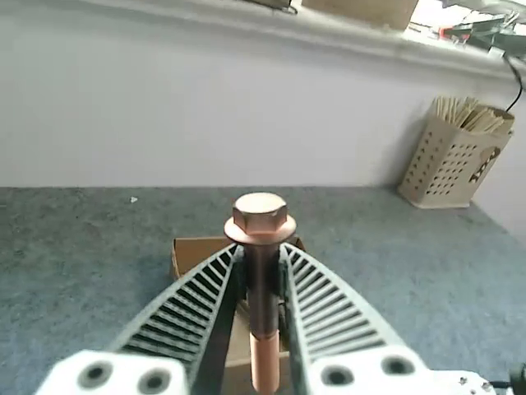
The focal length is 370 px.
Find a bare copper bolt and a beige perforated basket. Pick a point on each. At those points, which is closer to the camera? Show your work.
Bare copper bolt: pixel (260, 225), depth ≈ 11.3 cm
Beige perforated basket: pixel (452, 160), depth ≈ 59.4 cm
Depths: 11.3 < 59.4
Closer to the camera: bare copper bolt
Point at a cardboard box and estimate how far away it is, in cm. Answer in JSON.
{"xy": [191, 251], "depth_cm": 39.8}
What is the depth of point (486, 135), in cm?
57.7
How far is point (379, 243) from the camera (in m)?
0.550
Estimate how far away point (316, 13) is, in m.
0.466
